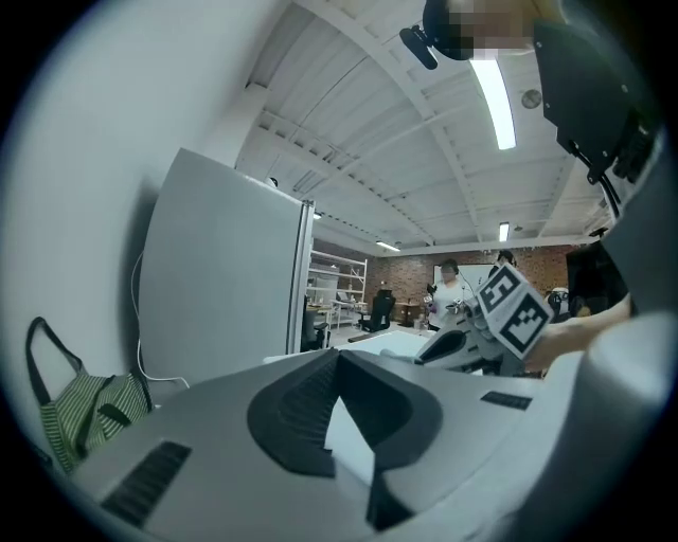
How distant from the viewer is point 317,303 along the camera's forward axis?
3.068 metres

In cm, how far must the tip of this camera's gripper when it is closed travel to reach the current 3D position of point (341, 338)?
373.7

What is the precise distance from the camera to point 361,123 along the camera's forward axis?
5.080 ft

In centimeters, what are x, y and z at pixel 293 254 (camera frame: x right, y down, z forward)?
(-19.4, -6.3, 69.7)

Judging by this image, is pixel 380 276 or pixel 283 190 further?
pixel 380 276

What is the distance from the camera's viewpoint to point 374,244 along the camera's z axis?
18.050 feet

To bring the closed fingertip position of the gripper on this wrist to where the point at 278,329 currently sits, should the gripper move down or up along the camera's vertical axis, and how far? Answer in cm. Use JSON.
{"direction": "down", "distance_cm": 21.0}

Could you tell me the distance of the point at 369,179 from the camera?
8.890 feet

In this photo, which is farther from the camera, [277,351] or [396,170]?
[396,170]

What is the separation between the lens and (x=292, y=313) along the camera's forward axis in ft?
2.214

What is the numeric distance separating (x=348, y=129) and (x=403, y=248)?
14.619 ft

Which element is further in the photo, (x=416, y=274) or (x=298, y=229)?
(x=416, y=274)

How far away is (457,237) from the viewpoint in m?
4.673

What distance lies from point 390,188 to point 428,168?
889 millimetres

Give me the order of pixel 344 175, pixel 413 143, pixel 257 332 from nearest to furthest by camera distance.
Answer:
pixel 257 332 < pixel 413 143 < pixel 344 175

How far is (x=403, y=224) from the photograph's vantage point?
161.04 inches

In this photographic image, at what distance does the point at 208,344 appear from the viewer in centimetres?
43.6

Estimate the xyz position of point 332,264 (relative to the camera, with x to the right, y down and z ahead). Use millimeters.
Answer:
(-168, -145, 5105)

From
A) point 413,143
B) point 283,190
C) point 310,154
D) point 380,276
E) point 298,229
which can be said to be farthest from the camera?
point 380,276

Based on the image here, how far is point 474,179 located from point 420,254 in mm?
3256

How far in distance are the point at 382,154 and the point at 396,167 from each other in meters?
0.387

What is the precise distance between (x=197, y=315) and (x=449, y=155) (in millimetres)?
2814

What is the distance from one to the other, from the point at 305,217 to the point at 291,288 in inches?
13.22

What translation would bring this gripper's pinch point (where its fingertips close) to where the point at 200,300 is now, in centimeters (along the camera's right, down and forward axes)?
(-46.4, 5.2, 32.3)

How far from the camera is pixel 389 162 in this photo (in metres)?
2.194

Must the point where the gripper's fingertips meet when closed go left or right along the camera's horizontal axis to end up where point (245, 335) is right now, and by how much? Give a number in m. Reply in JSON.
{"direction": "left", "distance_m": 0.362}

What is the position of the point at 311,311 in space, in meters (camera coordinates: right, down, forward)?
(-0.299, 0.511, 1.830)
